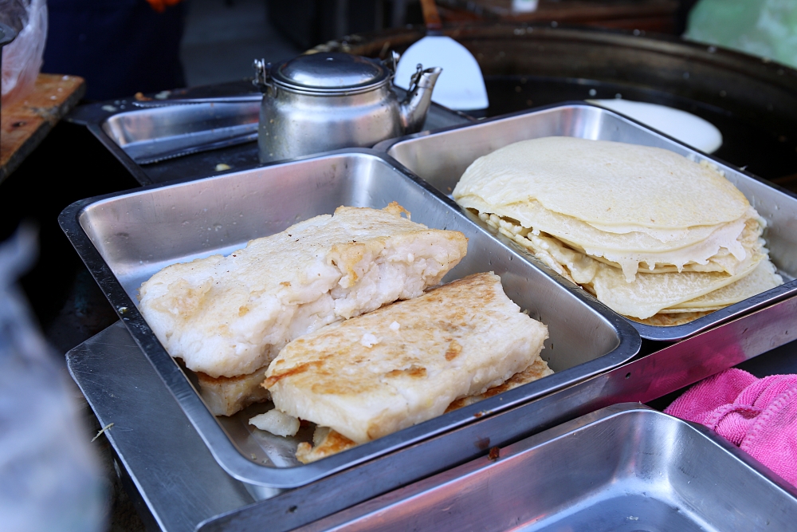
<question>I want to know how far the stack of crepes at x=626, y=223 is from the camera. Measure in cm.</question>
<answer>~67.1 centimetres</answer>
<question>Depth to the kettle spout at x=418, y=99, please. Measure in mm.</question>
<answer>~838 millimetres</answer>
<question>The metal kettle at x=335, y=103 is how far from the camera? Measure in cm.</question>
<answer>~77.7 centimetres</answer>
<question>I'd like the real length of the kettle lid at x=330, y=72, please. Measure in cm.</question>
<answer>~10.0 centimetres</answer>
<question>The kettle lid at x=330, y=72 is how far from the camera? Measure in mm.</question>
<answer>~771 millimetres</answer>
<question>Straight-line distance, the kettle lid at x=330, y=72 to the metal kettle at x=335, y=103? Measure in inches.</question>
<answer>~1.0 inches</answer>
